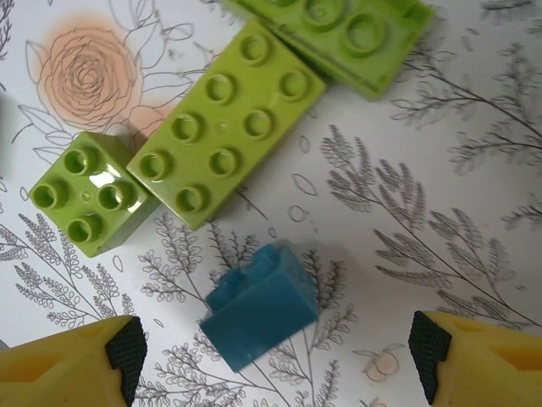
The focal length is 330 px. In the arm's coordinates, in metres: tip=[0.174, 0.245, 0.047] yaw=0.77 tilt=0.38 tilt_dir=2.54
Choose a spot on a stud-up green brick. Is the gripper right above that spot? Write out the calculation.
Stud-up green brick: at (257, 89)
Where the gripper would land: (278, 323)
Gap right in the picture: about -0.005 m
Gap up in the picture: about 0.071 m
Picture right, in the arm's axes = (cos(yaw), sin(yaw)) = (cos(0.77), sin(0.77)) = (0.718, 0.696)
Picture up, in the arm's axes = (-sin(yaw), cos(yaw)) = (-0.696, 0.718)
Move = gap right * picture right + gap up * picture up = -0.005 * (0.718, 0.696) + 0.071 * (-0.696, 0.718) = (-0.053, 0.047) m
Goal = tip + move = (0.174, 0.245) + (-0.053, 0.047) = (0.121, 0.292) m
Length of the move = sqrt((-0.053)^2 + 0.047^2) = 0.071 m
Lined up (within 0.02 m)? 0.071 >= 0.02, so no
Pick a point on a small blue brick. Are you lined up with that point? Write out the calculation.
Small blue brick: at (262, 303)
Where the gripper would land: (278, 323)
Gap right in the picture: about -0.004 m
Gap up in the picture: about 0.006 m
Picture right, in the arm's axes = (cos(yaw), sin(yaw)) = (cos(0.77), sin(0.77)) = (0.718, 0.696)
Picture up, in the arm's axes = (-sin(yaw), cos(yaw)) = (-0.696, 0.718)
Move = gap right * picture right + gap up * picture up = -0.004 * (0.718, 0.696) + 0.006 * (-0.696, 0.718) = (-0.007, 0.002) m
Goal = tip + move = (0.174, 0.245) + (-0.007, 0.002) = (0.167, 0.247) m
Length of the move = sqrt((-0.007)^2 + 0.002^2) = 0.007 m
Lined up (within 0.02 m)? 0.007 < 0.02, so yes
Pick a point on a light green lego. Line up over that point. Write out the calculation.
Light green lego: at (358, 41)
Where the gripper would land: (278, 323)
Gap right in the picture: about 0.028 m
Gap up in the picture: about 0.087 m
Picture right, in the arm's axes = (cos(yaw), sin(yaw)) = (cos(0.77), sin(0.77)) = (0.718, 0.696)
Picture up, in the arm's axes = (-sin(yaw), cos(yaw)) = (-0.696, 0.718)
Move = gap right * picture right + gap up * picture up = 0.028 * (0.718, 0.696) + 0.087 * (-0.696, 0.718) = (-0.040, 0.082) m
Goal = tip + move = (0.174, 0.245) + (-0.040, 0.082) = (0.134, 0.327) m
Length of the move = sqrt((-0.040)^2 + 0.082^2) = 0.091 m
Already lined up (within 0.02 m)? 0.091 >= 0.02, so no
